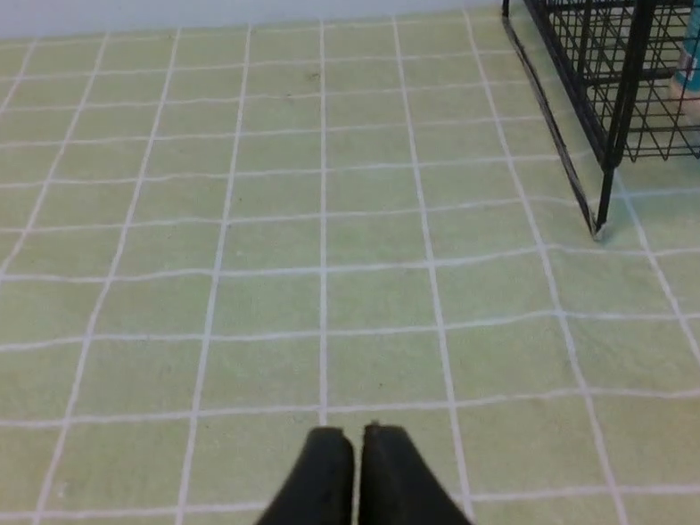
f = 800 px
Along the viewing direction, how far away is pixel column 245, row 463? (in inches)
11.0
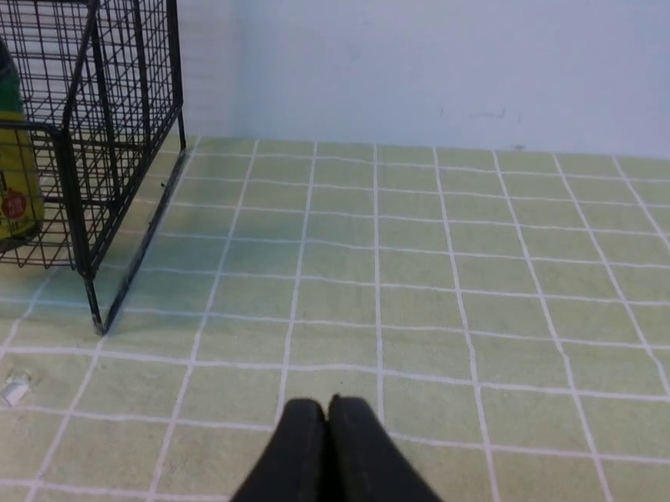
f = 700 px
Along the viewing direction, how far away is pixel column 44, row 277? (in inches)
16.4
